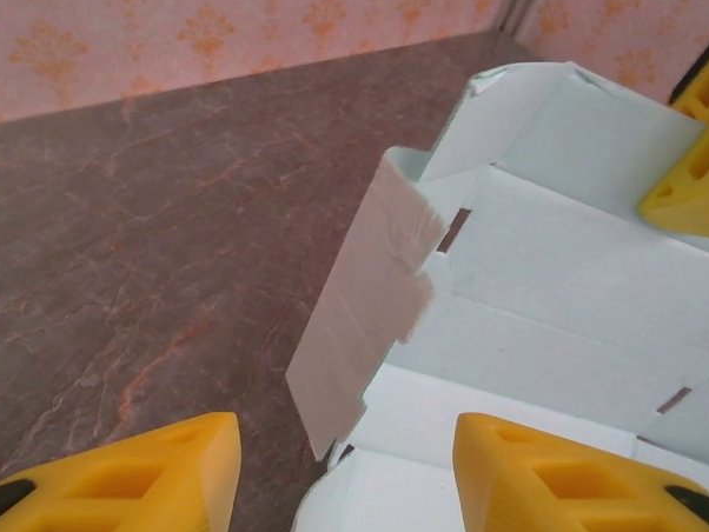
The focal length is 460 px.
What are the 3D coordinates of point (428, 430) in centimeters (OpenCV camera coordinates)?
(3.4, 7.7, 21.8)

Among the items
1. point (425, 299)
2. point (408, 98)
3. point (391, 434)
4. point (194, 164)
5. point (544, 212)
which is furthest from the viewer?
point (408, 98)

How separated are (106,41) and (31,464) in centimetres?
34.6

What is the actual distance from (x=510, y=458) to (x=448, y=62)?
0.607 metres

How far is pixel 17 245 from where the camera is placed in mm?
306

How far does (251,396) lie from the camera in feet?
0.918

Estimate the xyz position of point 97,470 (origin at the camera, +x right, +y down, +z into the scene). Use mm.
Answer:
(-39, 31, 68)

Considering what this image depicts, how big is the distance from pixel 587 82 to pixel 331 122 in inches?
13.86

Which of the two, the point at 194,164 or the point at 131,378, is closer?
the point at 131,378

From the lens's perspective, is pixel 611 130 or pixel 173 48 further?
pixel 173 48

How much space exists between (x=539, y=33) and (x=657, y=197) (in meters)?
0.669

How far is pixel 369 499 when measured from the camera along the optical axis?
202mm

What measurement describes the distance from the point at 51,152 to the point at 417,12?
1.561 ft

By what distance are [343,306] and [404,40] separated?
0.575 meters

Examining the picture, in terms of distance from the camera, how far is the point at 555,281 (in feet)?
0.610

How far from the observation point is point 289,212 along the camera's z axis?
0.378 meters

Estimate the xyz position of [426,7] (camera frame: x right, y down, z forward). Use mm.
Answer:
(96, -343, 611)

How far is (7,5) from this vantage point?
0.337 m

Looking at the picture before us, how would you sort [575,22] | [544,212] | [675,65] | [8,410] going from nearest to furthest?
[544,212] → [8,410] → [675,65] → [575,22]

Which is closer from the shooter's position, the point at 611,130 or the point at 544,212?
the point at 611,130

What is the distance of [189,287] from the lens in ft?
1.034

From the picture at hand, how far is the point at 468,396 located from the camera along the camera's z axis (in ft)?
0.733

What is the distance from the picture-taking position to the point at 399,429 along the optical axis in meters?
0.215
